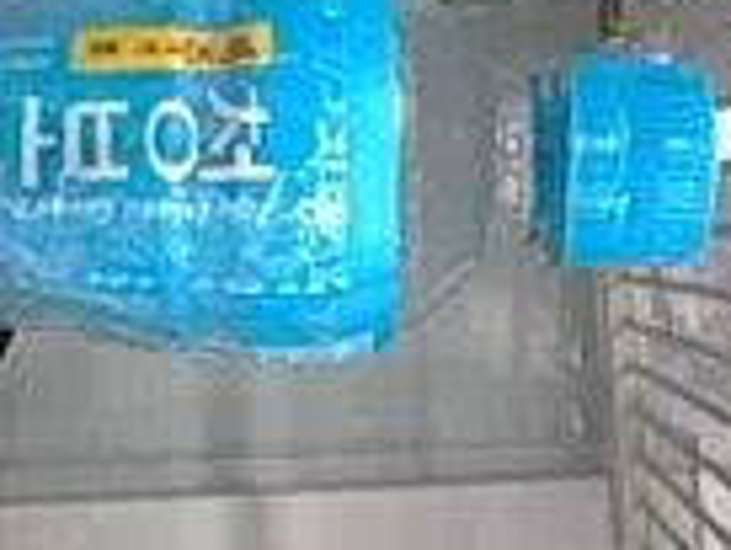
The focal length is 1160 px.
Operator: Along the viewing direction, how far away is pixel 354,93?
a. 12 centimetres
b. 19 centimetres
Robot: a
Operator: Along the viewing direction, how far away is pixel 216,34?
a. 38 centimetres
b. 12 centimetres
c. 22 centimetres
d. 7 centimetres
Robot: b
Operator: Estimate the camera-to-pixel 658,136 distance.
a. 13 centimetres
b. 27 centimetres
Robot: a
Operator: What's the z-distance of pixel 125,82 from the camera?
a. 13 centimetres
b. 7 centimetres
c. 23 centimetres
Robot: a
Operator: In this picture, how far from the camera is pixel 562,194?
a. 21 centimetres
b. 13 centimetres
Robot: b
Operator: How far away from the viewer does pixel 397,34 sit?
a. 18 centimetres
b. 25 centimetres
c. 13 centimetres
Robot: c
